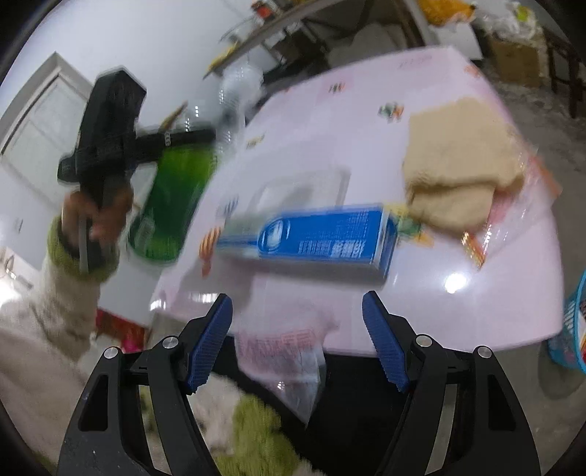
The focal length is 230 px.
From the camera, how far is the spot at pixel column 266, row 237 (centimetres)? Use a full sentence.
The camera is separated from the spot at pixel column 266, row 237 by 21.3 centimeters.
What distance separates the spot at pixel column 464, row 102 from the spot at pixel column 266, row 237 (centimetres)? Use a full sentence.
The segment joining the spot at pixel column 464, row 102 and the spot at pixel column 266, row 237 has a length of 27.4 centimeters.
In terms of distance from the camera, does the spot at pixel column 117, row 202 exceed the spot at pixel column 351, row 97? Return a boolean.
false
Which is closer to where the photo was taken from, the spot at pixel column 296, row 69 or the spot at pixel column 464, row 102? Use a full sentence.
Between the spot at pixel column 296, row 69 and the spot at pixel column 464, row 102, the lens is nearest to the spot at pixel column 464, row 102.
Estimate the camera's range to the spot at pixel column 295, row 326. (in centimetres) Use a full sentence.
The spot at pixel column 295, row 326 has a depth from the camera of 19.8 centimeters.
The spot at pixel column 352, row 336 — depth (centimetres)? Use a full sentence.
The camera sees the spot at pixel column 352, row 336 at a depth of 16.6 centimeters.
